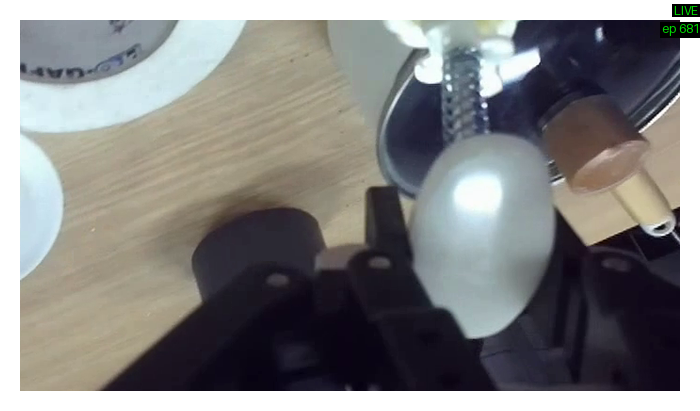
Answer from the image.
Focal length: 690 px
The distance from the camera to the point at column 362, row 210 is fifty-two centimetres.
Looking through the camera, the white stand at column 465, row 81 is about seventeen centimetres away.
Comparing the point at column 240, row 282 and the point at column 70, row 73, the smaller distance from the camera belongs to the point at column 240, row 282.
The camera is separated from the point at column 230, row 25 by twenty-seven centimetres.
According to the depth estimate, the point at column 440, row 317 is ten centimetres from the camera.
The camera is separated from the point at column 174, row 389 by nine centimetres.
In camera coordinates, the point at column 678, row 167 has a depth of sixty-six centimetres.
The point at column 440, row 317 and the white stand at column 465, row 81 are eight centimetres apart.
